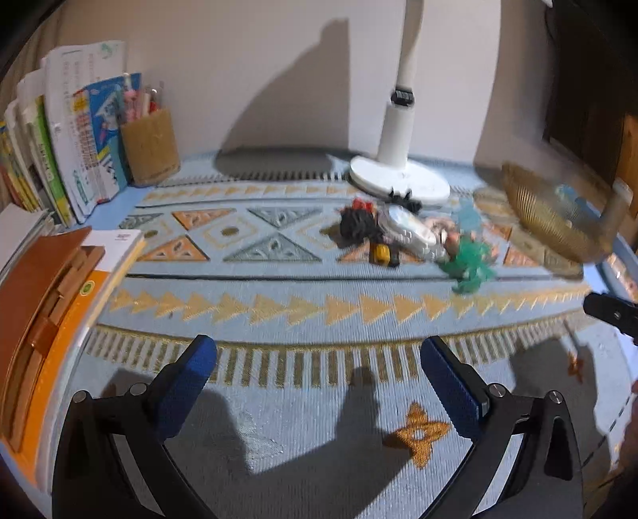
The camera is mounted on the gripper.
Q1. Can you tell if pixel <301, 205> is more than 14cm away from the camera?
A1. Yep.

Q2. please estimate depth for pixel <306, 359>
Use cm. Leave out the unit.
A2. 14.5

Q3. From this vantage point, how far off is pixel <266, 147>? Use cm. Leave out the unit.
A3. 39.9

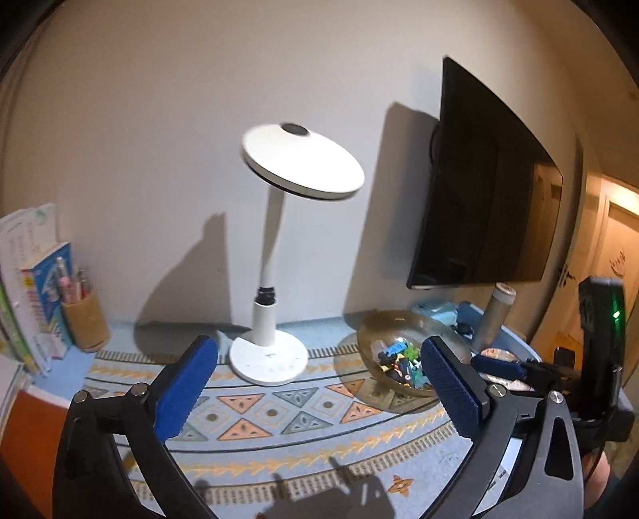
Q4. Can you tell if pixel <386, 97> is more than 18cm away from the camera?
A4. Yep.

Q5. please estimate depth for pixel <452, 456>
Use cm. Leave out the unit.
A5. 27.2

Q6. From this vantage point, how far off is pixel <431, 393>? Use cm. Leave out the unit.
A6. 34.8

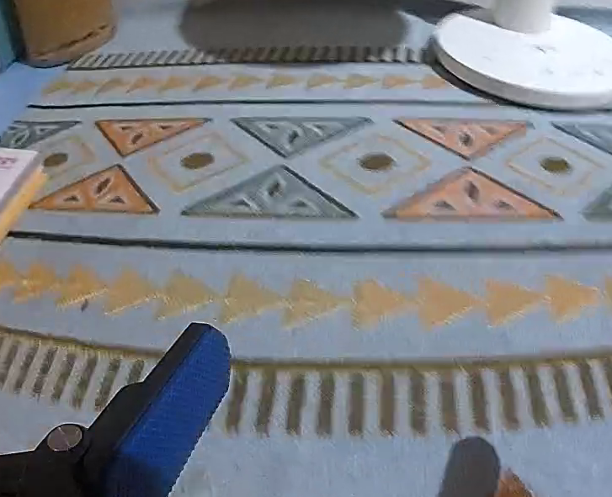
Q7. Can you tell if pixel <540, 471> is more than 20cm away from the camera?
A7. Nope.

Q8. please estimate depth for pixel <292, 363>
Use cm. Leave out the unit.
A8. 18.8

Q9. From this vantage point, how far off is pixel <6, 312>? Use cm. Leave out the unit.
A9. 21.3

